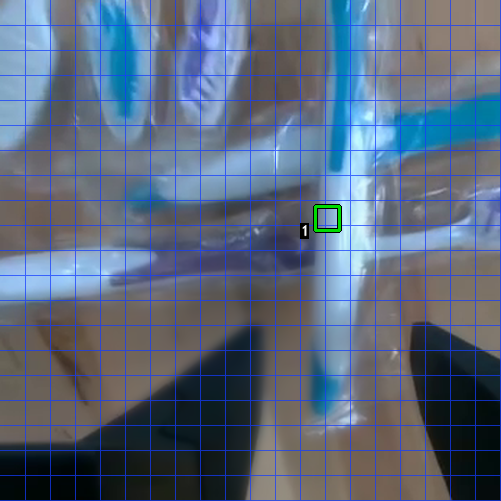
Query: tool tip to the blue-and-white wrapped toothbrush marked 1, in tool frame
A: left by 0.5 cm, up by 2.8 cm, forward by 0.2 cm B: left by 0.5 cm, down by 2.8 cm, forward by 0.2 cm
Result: A
